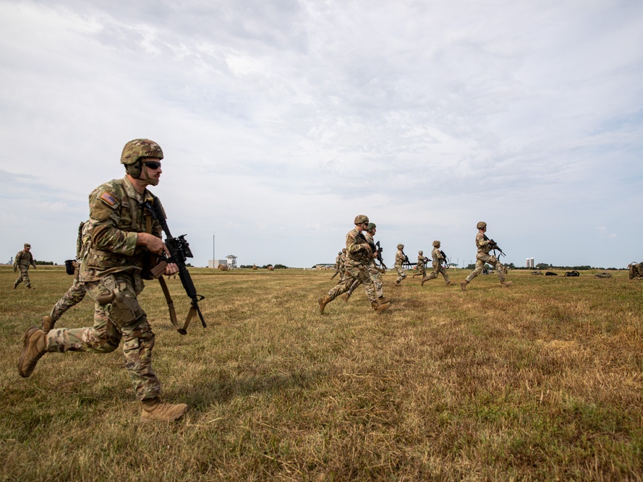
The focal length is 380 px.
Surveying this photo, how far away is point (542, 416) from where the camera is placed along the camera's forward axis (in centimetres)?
317

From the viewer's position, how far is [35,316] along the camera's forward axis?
9922 mm

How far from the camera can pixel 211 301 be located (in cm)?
1367

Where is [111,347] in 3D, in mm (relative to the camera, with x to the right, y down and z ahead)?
(-2099, 1071, 3731)

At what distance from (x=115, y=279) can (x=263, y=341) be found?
3341mm

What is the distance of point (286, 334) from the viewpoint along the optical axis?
708cm

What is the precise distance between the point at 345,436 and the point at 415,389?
1179mm

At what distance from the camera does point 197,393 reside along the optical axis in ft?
13.3

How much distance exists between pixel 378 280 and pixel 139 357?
812 cm

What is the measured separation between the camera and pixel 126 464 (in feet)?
8.65

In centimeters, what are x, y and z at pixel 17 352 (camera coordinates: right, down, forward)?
(-485, 178, 597)

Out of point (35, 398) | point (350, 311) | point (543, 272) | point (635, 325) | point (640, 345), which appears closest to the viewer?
point (35, 398)

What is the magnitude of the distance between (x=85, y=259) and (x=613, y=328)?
796 centimetres

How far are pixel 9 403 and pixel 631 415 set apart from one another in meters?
5.84

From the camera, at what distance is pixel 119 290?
3.49 metres

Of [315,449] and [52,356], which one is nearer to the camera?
[315,449]

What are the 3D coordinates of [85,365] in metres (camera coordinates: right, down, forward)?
(-3.33, 1.76, 5.29)

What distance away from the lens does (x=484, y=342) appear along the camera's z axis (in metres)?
5.76

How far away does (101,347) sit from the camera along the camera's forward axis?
369 cm

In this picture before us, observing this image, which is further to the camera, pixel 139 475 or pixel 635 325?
pixel 635 325

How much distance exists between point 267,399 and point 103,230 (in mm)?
2272

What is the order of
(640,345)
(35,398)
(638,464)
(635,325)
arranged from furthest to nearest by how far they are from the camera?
(635,325)
(640,345)
(35,398)
(638,464)

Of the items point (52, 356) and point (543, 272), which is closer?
point (52, 356)
